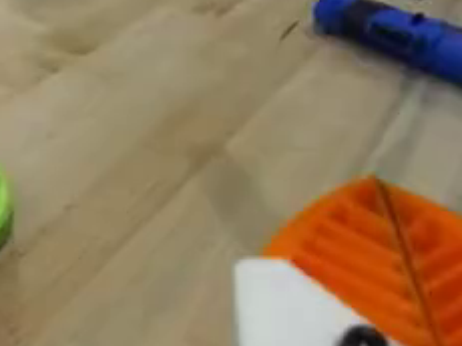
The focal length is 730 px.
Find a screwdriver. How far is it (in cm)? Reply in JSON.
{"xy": [430, 39], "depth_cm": 61.9}
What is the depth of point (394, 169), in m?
0.51
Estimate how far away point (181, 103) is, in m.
0.53
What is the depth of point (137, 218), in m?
0.42
